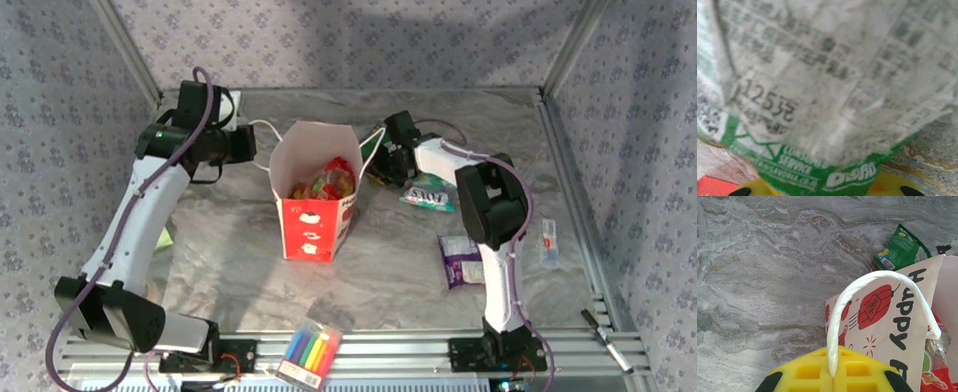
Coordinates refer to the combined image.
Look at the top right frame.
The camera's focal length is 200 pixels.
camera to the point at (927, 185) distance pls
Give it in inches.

3 inches.

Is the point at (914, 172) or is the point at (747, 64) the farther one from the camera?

The point at (914, 172).

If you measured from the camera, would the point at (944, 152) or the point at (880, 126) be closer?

The point at (880, 126).

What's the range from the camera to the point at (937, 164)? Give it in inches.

3 inches.

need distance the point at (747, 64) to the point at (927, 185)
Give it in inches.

3 inches.

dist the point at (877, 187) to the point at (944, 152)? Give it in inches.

1 inch.

